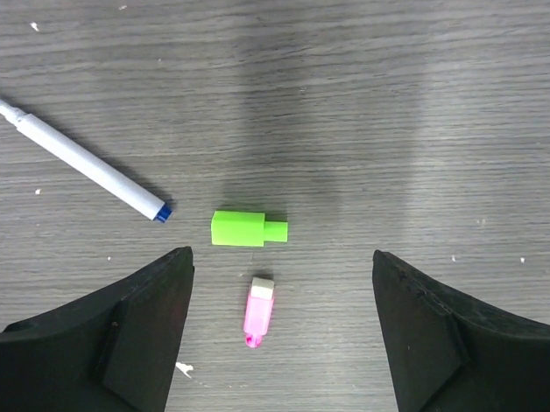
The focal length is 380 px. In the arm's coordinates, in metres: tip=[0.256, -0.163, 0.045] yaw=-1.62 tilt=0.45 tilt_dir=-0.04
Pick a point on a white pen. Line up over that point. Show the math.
White pen: pixel (38, 131)
Where the gripper would land: (282, 224)
Gap right in the picture ≈ -0.104 m
Gap up in the picture ≈ 0.044 m
Picture right, in the arm's axes = (cos(yaw), sin(yaw)) = (cos(-1.62), sin(-1.62)) = (-0.049, -0.999)
Picture up, in the arm's axes = (-sin(yaw), cos(yaw)) = (0.999, -0.049)
Move = gap right × picture right + gap up × picture up = -0.104 × (-0.049, -0.999) + 0.044 × (0.999, -0.049) = (0.049, 0.102) m
Target = tip + move = (0.256, -0.163) + (0.049, 0.102) = (0.305, -0.061) m
Length of the move = √(0.049² + 0.102²) = 0.113 m
Lined up already (within 0.02 m)? 0.113 ≥ 0.02, so no
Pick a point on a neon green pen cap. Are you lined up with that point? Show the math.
Neon green pen cap: pixel (240, 227)
Where the gripper would land: (282, 224)
Gap right in the picture ≈ -0.020 m
Gap up in the picture ≈ 0.000 m
Picture right, in the arm's axes = (cos(yaw), sin(yaw)) = (cos(-1.62), sin(-1.62)) = (-0.049, -0.999)
Picture up, in the arm's axes = (-sin(yaw), cos(yaw)) = (0.999, -0.049)
Move = gap right × picture right + gap up × picture up = -0.020 × (-0.049, -0.999) + 0.000 × (0.999, -0.049) = (0.001, 0.020) m
Target = tip + move = (0.256, -0.163) + (0.001, 0.020) = (0.257, -0.143) m
Length of the move = √(0.001² + 0.020²) = 0.02002 m
Lined up (within 0.02 m)? 0.02002 ≥ 0.02, so no
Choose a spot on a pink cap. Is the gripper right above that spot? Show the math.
Pink cap: pixel (261, 299)
Where the gripper would land: (282, 224)
Gap right in the picture ≈ -0.011 m
Gap up in the picture ≈ -0.040 m
Picture right, in the arm's axes = (cos(yaw), sin(yaw)) = (cos(-1.62), sin(-1.62)) = (-0.049, -0.999)
Picture up, in the arm's axes = (-sin(yaw), cos(yaw)) = (0.999, -0.049)
Move = gap right × picture right + gap up × picture up = -0.011 × (-0.049, -0.999) + (-0.040) × (0.999, -0.049) = (-0.039, 0.013) m
Target = tip + move = (0.256, -0.163) + (-0.039, 0.013) = (0.217, -0.150) m
Length of the move = √((-0.039)² + 0.013²) = 0.041 m
Lined up (within 0.02 m)? 0.041 ≥ 0.02, so no
